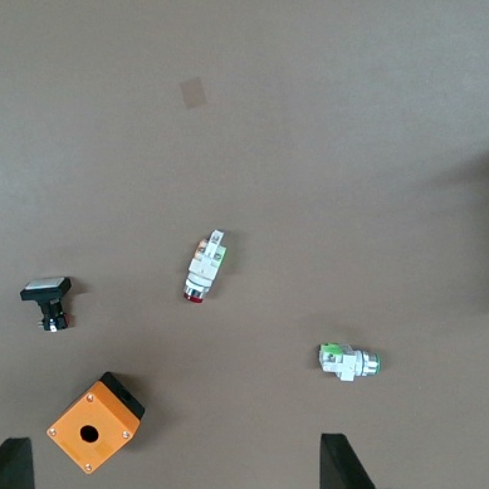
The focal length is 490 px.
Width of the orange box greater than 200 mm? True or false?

false

